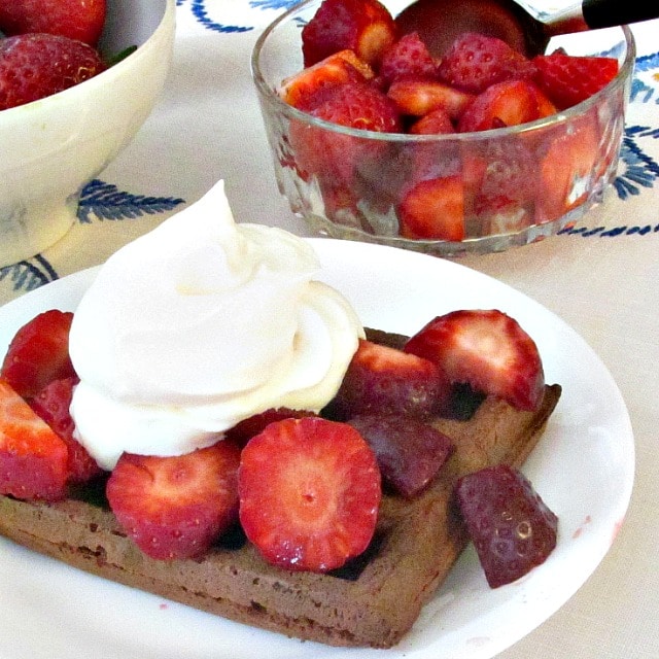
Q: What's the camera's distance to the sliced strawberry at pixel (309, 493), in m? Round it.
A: The depth is 0.32 m.
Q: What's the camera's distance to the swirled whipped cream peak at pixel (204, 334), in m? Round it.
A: The depth is 0.33 m.
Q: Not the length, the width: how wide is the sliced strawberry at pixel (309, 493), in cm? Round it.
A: About 3 cm, judging by the image.
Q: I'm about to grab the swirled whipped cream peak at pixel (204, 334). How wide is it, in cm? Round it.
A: Approximately 6 cm.
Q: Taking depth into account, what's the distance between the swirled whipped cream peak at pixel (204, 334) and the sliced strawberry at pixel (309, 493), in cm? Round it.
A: 4 cm
